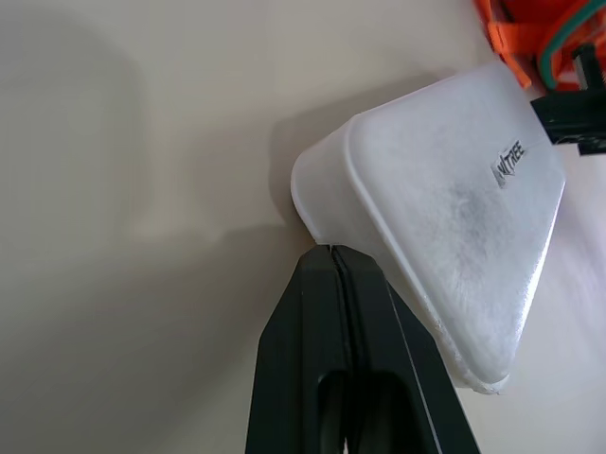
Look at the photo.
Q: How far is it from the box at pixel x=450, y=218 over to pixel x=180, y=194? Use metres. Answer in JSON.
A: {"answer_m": 0.07}
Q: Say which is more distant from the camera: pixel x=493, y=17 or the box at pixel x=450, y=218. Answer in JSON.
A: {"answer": "pixel x=493, y=17"}
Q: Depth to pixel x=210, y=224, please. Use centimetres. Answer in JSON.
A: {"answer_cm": 9}
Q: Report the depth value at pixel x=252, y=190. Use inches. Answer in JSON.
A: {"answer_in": 4}
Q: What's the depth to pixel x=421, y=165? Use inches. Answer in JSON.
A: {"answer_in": 4}
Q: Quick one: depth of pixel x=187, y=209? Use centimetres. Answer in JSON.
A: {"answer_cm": 9}
